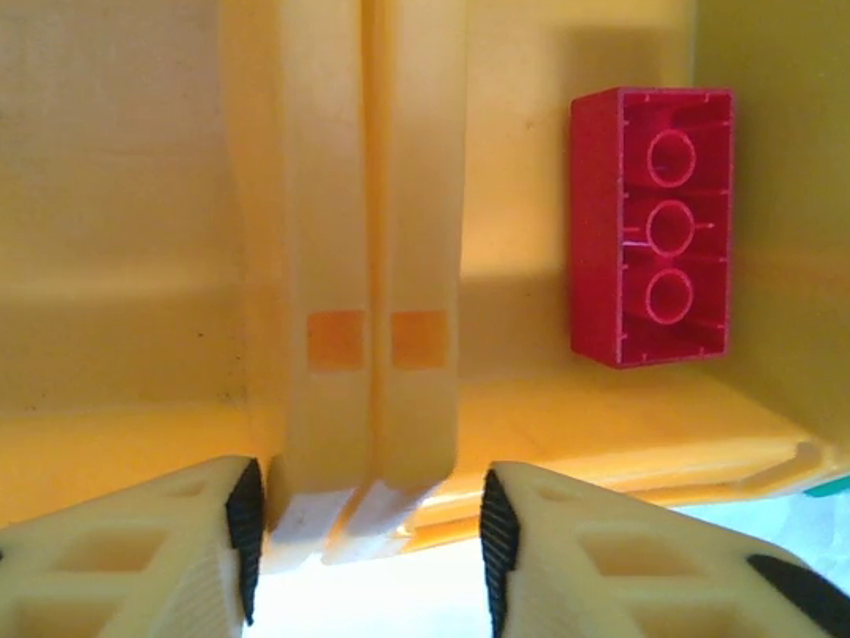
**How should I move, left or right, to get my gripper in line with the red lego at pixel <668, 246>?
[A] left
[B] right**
B

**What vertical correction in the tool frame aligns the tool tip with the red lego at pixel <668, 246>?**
1.0 cm up

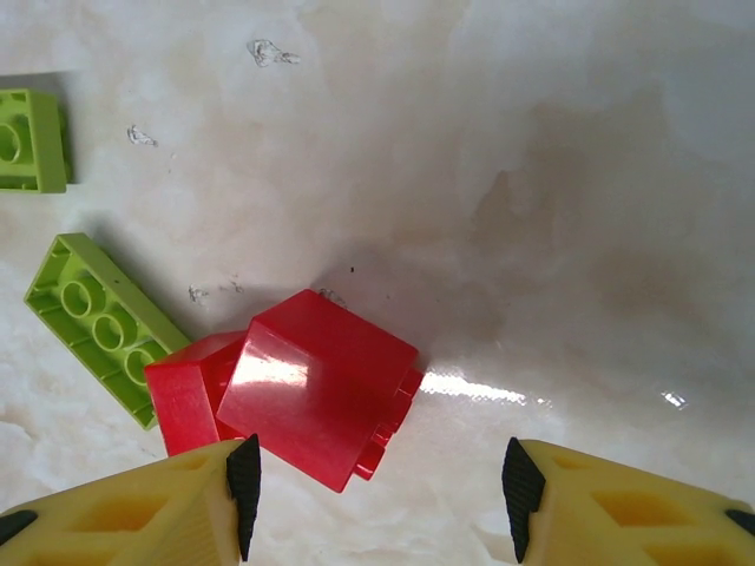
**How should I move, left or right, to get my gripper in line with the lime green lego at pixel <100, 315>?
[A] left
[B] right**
A

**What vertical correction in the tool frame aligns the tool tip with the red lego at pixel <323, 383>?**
0.4 cm up

